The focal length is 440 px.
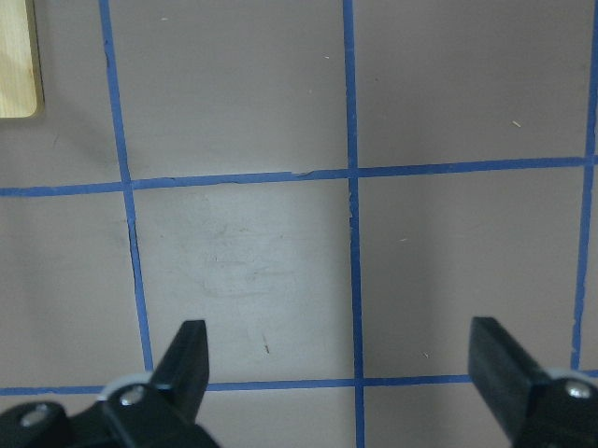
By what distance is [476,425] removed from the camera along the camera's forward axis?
0.499m

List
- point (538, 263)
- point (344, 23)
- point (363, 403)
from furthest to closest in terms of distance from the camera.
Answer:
point (363, 403)
point (538, 263)
point (344, 23)

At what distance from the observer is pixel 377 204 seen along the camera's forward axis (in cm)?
45.6

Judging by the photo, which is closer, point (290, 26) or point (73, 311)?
point (290, 26)

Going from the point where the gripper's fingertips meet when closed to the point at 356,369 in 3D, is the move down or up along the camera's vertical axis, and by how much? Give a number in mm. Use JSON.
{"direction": "down", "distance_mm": 126}

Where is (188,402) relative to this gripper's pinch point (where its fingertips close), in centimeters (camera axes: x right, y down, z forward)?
(-4.4, 1.1, -3.9)

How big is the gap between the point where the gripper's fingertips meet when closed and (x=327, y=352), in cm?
34.6

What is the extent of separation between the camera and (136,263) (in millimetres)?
476

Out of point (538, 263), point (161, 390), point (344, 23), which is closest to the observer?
point (161, 390)

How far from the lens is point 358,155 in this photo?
1.467 ft

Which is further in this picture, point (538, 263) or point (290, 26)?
point (538, 263)

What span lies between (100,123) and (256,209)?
183 millimetres

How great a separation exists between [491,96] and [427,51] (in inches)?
3.08

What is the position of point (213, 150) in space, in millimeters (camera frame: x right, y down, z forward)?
(-96, -75, 451)

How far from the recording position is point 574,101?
43.1 cm

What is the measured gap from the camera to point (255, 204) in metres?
0.460

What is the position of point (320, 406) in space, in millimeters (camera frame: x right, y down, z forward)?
(16, 211, 501)

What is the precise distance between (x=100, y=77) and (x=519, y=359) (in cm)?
45.8

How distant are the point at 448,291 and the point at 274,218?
0.665 ft

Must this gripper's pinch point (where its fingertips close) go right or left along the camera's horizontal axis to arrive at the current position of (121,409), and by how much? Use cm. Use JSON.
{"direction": "left", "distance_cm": 5.1}

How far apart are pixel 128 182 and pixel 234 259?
0.452ft

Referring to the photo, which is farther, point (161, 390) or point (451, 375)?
point (451, 375)

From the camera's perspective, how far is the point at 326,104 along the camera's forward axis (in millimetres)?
439

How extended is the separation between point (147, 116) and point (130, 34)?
80 mm

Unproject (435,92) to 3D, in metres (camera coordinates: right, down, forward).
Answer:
(0.128, -0.129, 0.434)

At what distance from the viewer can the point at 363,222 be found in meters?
0.460

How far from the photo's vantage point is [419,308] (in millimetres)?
476
